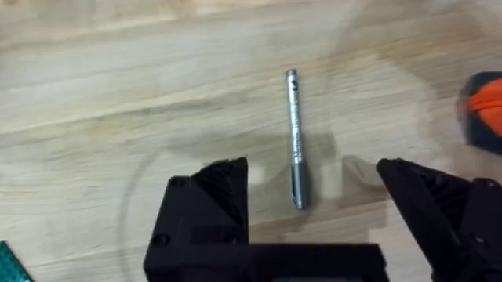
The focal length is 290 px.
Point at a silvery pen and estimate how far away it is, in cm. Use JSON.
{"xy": [296, 141], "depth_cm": 28.7}
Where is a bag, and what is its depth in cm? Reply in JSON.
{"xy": [488, 110], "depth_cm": 25.6}
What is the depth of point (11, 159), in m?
0.295
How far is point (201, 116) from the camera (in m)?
0.299
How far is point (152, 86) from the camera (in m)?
0.303
